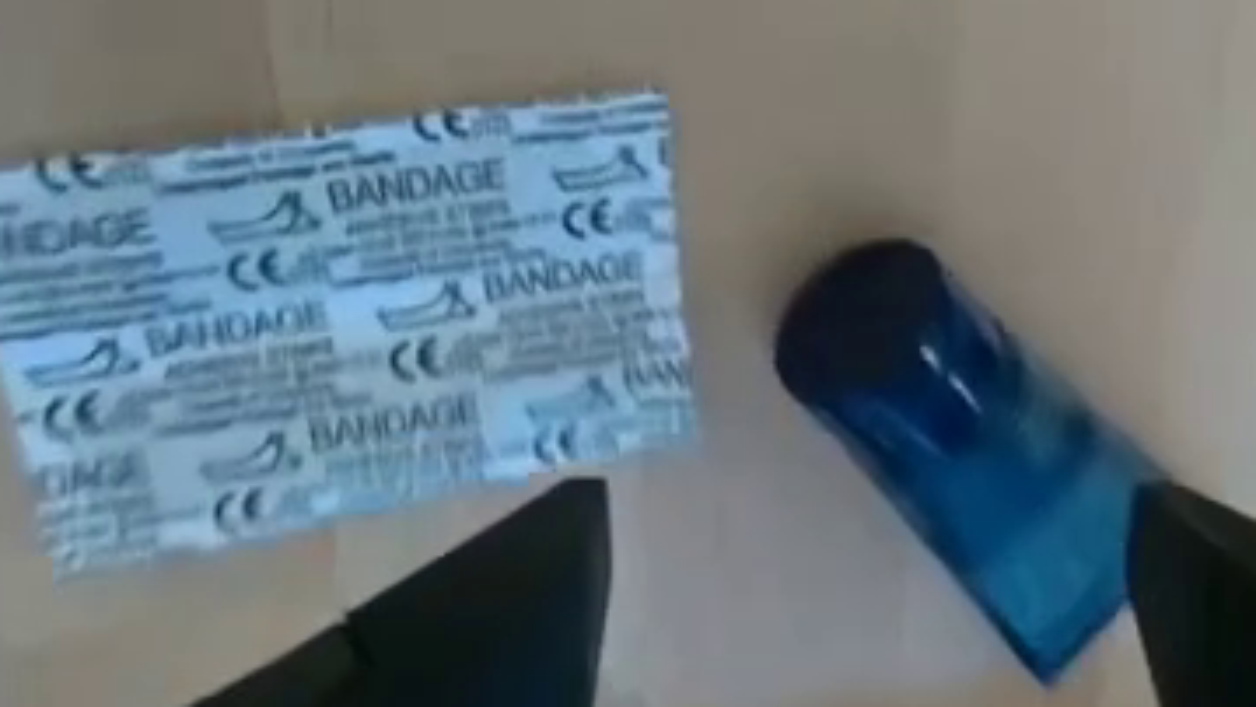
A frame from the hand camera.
1. If this photo were printed across a two-page spread, which page would the printed bandage sachet at pixel 327,320 be on, right or left?
left
2. Suppose this picture is shown in an ordinary, unmirrored preview. Does the printed bandage sachet at pixel 327,320 appear on the right or left side of the small blue tube at pixel 963,449?
left
3. Does the small blue tube at pixel 963,449 lie within pixel columns 0 to width / 2?
no
